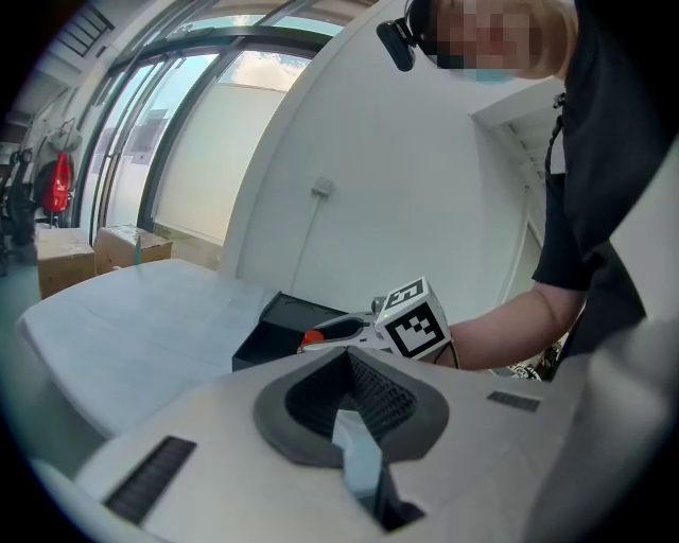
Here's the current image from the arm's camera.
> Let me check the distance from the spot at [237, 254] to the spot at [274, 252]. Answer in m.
0.188 m
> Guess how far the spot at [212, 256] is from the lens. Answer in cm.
103.5 cm
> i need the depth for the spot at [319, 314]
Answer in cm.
40.8 cm
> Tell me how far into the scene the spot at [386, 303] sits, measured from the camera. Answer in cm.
20.3 cm
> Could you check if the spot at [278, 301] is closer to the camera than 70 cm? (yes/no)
yes
